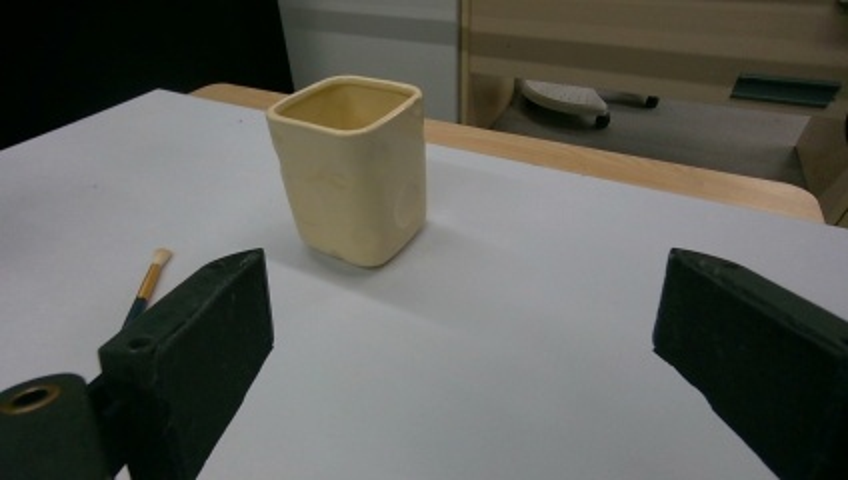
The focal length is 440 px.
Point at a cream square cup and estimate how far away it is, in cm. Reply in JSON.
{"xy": [361, 191], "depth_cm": 25.9}
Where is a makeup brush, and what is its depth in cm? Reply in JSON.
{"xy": [163, 255], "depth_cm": 32.4}
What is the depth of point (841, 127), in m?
1.298
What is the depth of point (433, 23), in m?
1.405
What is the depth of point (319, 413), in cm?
22.5
